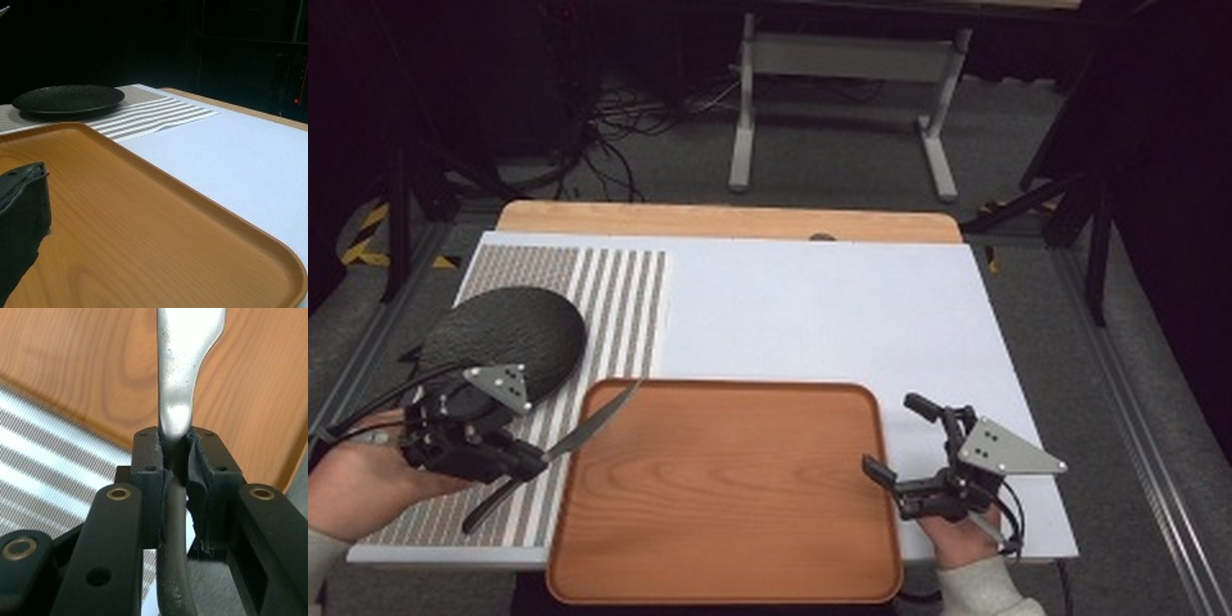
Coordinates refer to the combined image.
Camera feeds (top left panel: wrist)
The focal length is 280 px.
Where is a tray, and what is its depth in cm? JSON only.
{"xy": [127, 212], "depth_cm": 24.9}
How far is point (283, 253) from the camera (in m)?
0.196
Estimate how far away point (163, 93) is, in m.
0.677
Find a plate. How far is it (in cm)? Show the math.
Position in the image: (67, 99)
Edge pixels: (13, 105), (123, 96)
Size in the image = sqrt((123 - 13)^2 + (105 - 96)^2) = 110 px
Actual size: about 20.8 cm
Depth = focal length * actual size / size in the image = 280 * 20.8 / 110 = 52.9 cm
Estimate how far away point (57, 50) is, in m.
0.757
